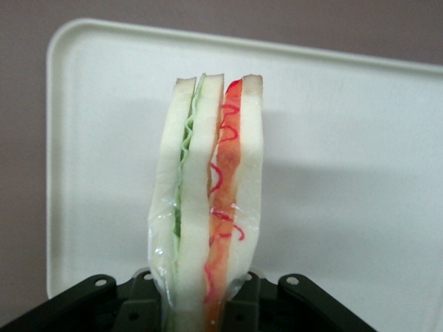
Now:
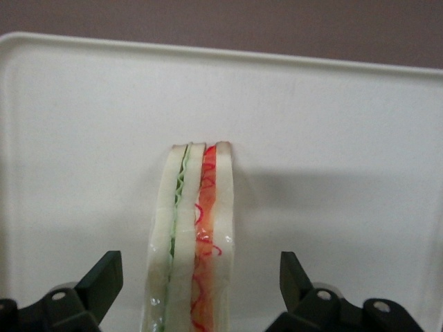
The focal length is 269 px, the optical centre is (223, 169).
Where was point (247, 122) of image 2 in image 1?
[295, 115]
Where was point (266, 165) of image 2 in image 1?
[310, 157]
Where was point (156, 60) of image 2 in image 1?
[213, 51]
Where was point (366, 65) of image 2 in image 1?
[415, 65]
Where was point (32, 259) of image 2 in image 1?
[84, 234]
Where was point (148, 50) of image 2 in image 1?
[206, 41]
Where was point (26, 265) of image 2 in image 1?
[78, 240]
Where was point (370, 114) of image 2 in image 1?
[413, 113]
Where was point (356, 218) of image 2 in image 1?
[391, 212]
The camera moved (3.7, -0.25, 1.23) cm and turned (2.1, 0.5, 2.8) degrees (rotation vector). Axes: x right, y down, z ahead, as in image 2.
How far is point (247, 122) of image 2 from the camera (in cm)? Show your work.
Same point in image 1: (295, 115)
Lens distortion: small
Corrected for the turn = (295, 115) rotated by (-2.1, -0.5, -2.8) degrees = (290, 122)
Parallax in x = 290 - 247 = 43 px
Pixels from centre = 290 - 223 = 67 px
Depth = (focal length * move right - pixels from centre * move ahead) / parallax = (269 * 3.7 - 67 * 1.23) / 43 = (995.3 - 82.41) / 43 = 912.89 / 43 = 21.2 cm
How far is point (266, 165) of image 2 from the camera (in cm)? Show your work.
Same point in image 1: (310, 157)
Lens distortion: small
Corrected for the turn = (310, 157) rotated by (-2.1, -0.5, -2.8) degrees = (307, 163)
Parallax in x = 307 - 266 = 41 px
Pixels from centre = 307 - 223 = 84 px
Depth = (focal length * move right - pixels from centre * move ahead) / parallax = (269 * 3.7 - 84 * 1.23) / 41 = (995.3 - 103.32) / 41 = 891.98 / 41 = 21.8 cm
